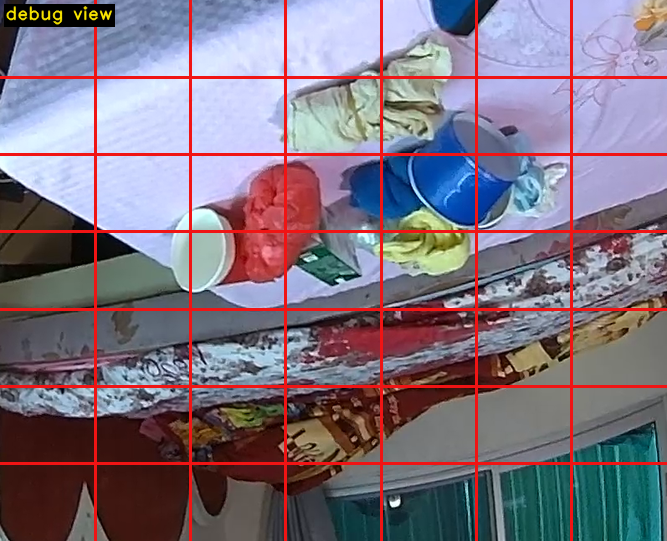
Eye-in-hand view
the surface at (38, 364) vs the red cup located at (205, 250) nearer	The red cup located at (205, 250)
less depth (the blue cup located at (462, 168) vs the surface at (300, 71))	The surface at (300, 71)
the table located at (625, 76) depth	38.0 cm
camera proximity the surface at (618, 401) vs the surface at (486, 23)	The surface at (486, 23)
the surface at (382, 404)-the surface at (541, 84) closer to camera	The surface at (541, 84)
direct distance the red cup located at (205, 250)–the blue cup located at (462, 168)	22.6 cm
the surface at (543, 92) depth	38.4 cm
